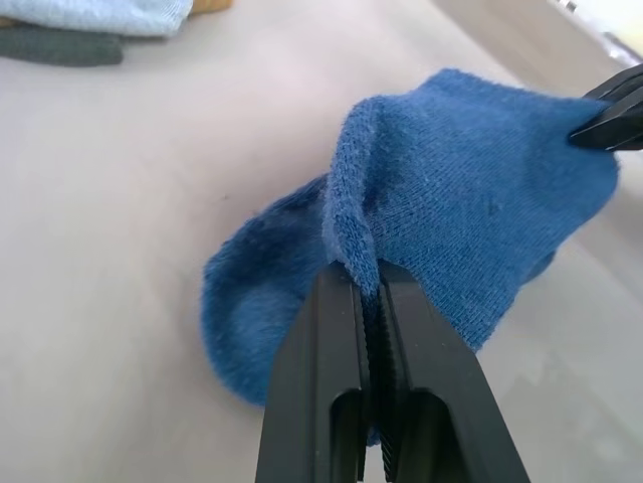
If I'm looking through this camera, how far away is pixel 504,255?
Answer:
12.8 cm.
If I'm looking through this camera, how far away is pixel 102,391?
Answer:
10.1 cm.
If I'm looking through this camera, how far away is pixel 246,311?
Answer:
12.2 cm.
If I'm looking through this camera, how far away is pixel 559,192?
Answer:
15.9 cm.
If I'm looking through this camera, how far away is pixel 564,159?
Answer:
16.9 cm.
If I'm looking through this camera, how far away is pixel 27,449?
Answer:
9.0 cm.
